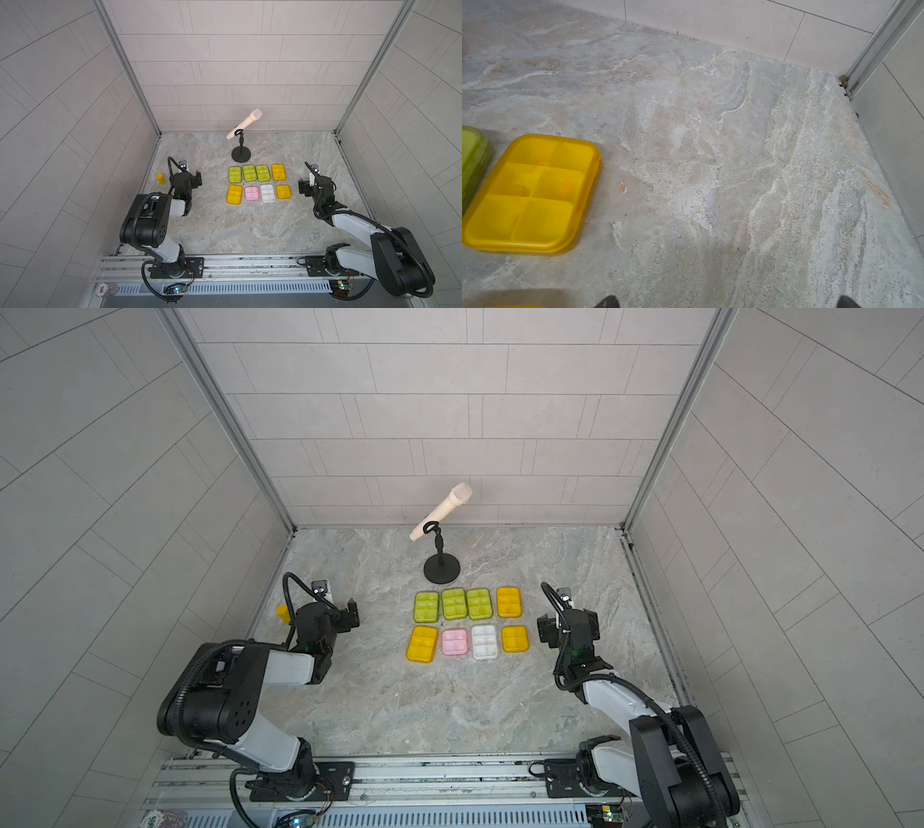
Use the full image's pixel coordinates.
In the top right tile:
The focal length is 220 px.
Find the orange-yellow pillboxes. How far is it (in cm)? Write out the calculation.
Position in the image: (531, 194)
Opposite edges: (512, 252), (550, 135)
Apparent size = √((550 - 512)² + (252 - 135)²) = 123 px
True size ≈ 9.8 cm
Distance from the camera = focal length · true size / apparent size = 220 · 9.8 / 123 = 17.5 cm
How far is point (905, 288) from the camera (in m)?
0.23
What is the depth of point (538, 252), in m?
0.16
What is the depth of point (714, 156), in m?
0.27
